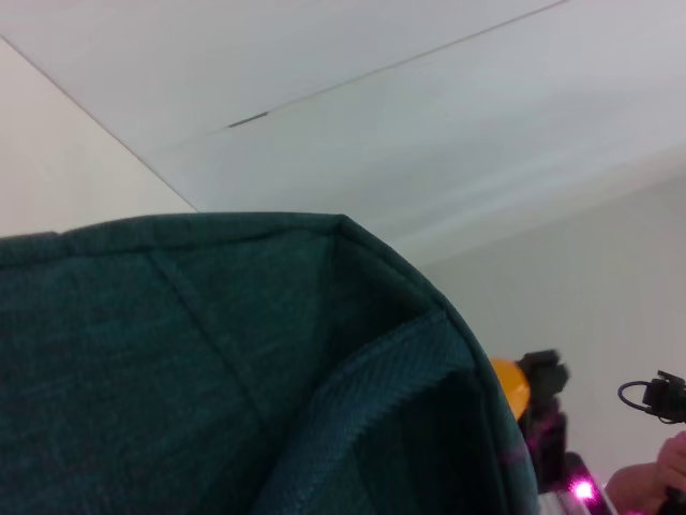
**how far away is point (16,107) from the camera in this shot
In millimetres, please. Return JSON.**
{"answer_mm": 467}

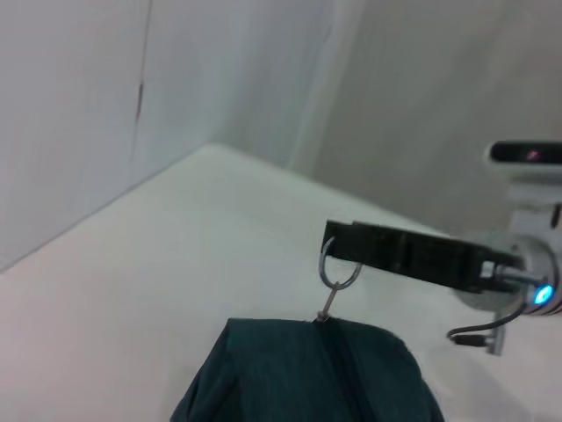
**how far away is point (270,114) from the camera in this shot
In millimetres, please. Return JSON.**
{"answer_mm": 1076}

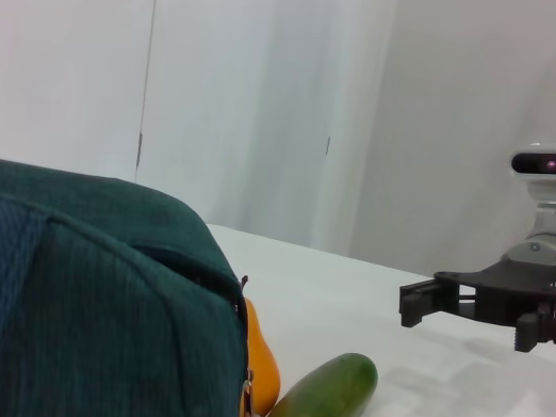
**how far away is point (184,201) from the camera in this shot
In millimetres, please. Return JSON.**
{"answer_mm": 979}

